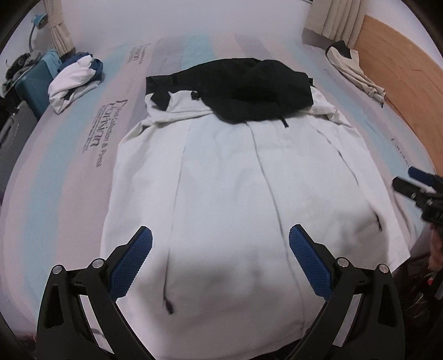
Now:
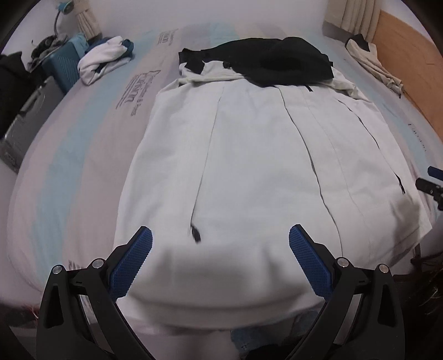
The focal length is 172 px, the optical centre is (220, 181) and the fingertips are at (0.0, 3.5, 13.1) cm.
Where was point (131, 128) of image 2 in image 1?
[96, 185]
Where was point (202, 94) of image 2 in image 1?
[167, 140]
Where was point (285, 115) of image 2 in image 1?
[255, 166]
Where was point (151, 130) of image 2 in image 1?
[114, 195]
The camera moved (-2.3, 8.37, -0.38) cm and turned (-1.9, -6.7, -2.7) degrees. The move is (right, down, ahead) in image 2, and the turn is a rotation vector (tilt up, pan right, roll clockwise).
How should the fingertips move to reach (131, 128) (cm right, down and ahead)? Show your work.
Same point in image 1: (96, 185)
Lens distortion: too large to triangulate
Depth by eye ≈ 27.1 cm
Right of the camera ≈ -16.1 cm
Down from the camera ≈ -9.6 cm
From the fingertips = (right, down, depth) − fingertips = (-16.1, -9.6, 27.1) − (0.0, 3.5, 13.1) = (-16.1, -13.1, 14.0) cm
Between the fingers? no
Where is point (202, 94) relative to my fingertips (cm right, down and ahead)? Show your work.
Same point in image 1: (167, 140)
Lens distortion: too large to triangulate
Depth by eye ≈ 29.7 cm
Right of the camera ≈ -3.3 cm
Down from the camera ≈ -16.7 cm
From the fingertips = (right, down, depth) − fingertips = (-3.3, -16.7, 29.7) − (0.0, 3.5, 13.1) = (-3.3, -20.2, 16.6) cm
Between the fingers? no
